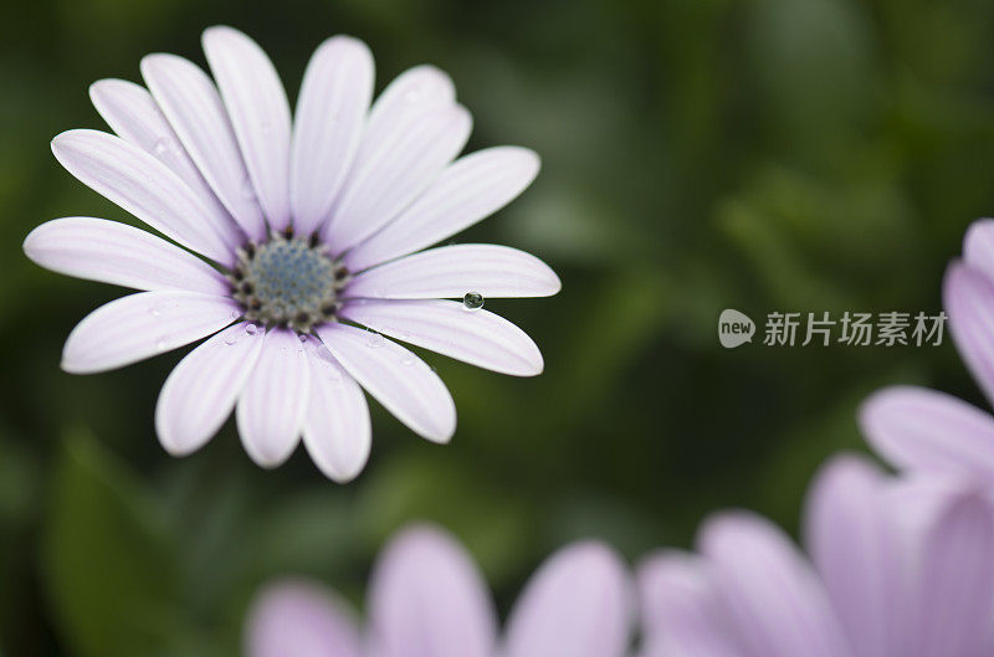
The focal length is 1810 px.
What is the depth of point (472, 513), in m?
0.311
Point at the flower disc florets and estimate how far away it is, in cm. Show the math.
Position in the image: (288, 282)
Edges: (230, 275), (342, 288)
Size in the image = sqrt((342 - 230)^2 + (288 - 275)^2) = 113 px
Real size ≈ 1.3 cm
Depth = focal length * real size / size in the image = 1810 * 1.3 / 113 = 20.8 cm
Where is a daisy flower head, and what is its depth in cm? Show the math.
Position in the image: (292, 247)
Edges: (57, 158), (553, 292)
Size in the image = sqrt((553 - 57)^2 + (292 - 158)^2) = 514 px
Real size ≈ 5.6 cm
Depth = focal length * real size / size in the image = 1810 * 5.6 / 514 = 19.7 cm
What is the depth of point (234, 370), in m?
0.184
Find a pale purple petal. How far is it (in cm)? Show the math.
Position in the image: (457, 275)
Edges: (351, 282), (554, 272)
Size in the image = sqrt((554 - 351)^2 + (282 - 272)^2) = 203 px
Real size ≈ 2.2 cm
Depth = focal length * real size / size in the image = 1810 * 2.2 / 203 = 19.6 cm
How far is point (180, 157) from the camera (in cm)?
19.9
